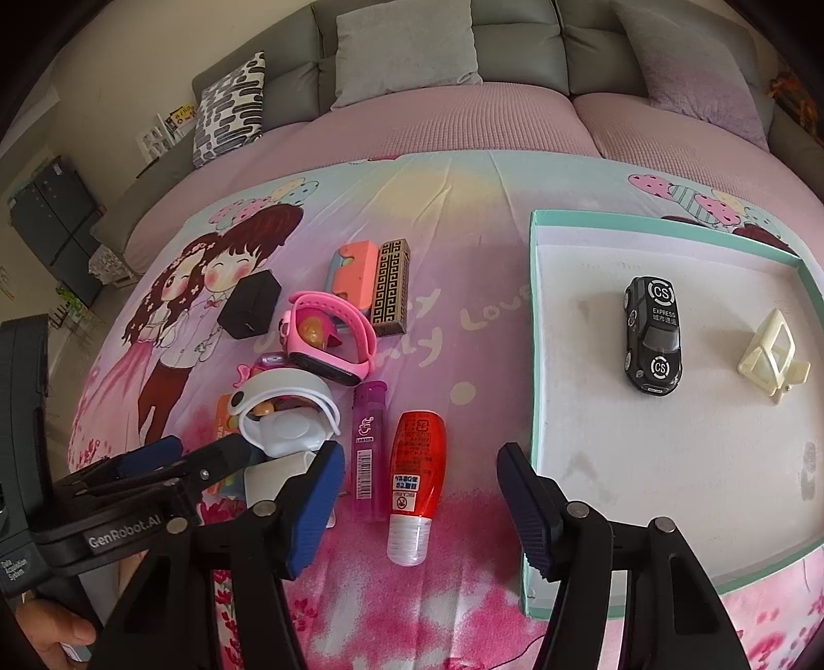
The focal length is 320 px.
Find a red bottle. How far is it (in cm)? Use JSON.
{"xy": [416, 464], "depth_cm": 14.1}
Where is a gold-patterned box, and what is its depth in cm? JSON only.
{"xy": [391, 286], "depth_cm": 21.0}
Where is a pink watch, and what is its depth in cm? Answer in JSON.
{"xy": [329, 335], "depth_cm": 19.5}
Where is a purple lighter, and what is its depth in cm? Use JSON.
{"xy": [368, 448], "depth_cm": 16.1}
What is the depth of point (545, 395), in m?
0.158
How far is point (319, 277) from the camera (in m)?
0.252
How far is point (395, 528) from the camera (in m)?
0.130
